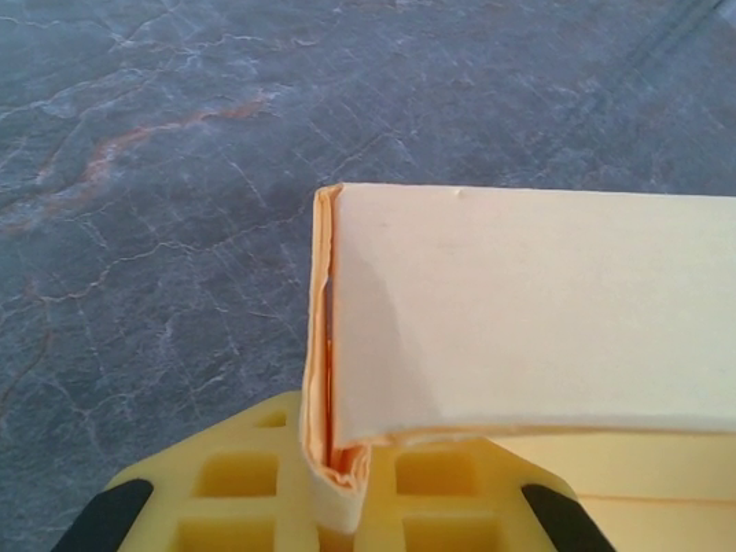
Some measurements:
wrist frame vert delta from the gripper's centerline to the light orange-tan thin cardboard box at x=589, y=331 (m): up: 0.04
lateral correction for the light orange-tan thin cardboard box at x=589, y=331: right
